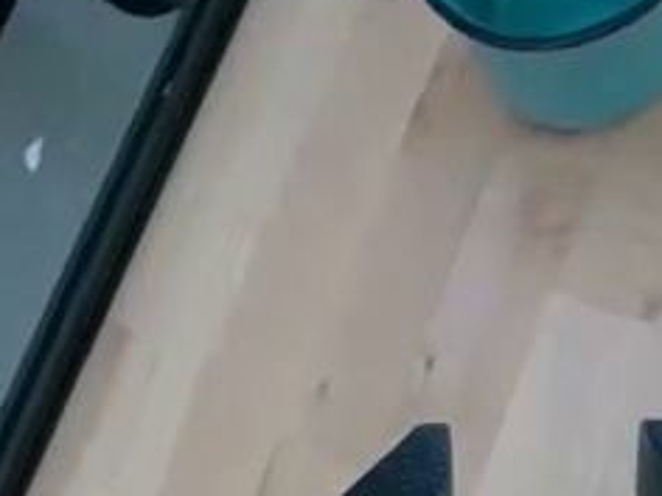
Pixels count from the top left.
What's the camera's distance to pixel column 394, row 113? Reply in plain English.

It's about 0.438 meters away.

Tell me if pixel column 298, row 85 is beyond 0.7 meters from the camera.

Nope.

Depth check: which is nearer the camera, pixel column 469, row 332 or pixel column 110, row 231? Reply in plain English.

Looks like pixel column 469, row 332.

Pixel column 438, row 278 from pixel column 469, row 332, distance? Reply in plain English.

0.029 meters or so.

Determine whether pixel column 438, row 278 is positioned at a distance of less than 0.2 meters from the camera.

Nope.

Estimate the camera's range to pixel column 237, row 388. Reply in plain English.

I'd say 0.427 meters.

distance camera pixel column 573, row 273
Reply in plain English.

Its depth is about 0.382 meters.

